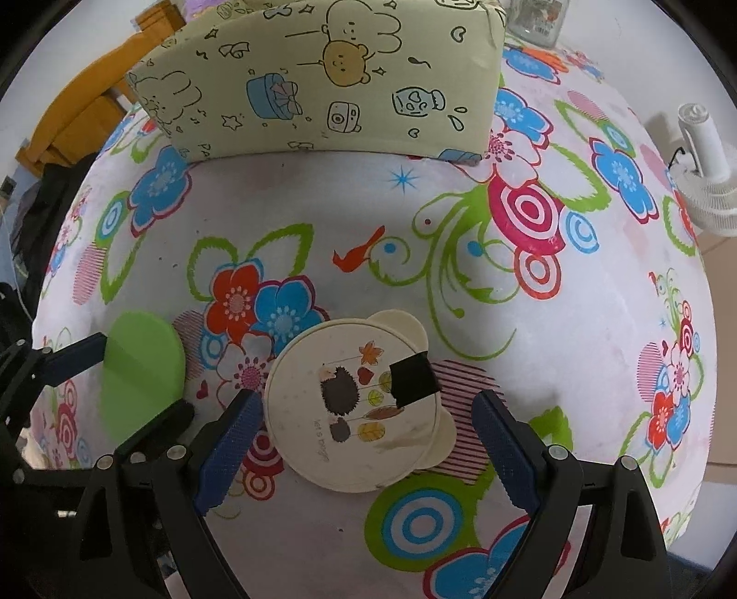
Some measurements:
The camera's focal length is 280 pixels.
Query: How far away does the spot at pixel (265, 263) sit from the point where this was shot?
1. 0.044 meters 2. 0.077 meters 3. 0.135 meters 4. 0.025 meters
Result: 3. 0.135 meters
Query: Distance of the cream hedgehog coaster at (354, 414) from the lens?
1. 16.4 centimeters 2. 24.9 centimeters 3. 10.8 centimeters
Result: 3. 10.8 centimeters
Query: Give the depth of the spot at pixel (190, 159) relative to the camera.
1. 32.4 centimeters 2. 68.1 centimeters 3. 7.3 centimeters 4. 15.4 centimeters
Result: 4. 15.4 centimeters
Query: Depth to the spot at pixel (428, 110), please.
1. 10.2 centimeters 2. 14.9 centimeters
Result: 1. 10.2 centimeters
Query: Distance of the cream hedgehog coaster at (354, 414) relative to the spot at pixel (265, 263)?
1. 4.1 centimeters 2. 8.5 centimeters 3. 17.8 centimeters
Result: 2. 8.5 centimeters
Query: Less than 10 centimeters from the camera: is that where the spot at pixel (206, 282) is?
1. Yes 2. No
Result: 2. No
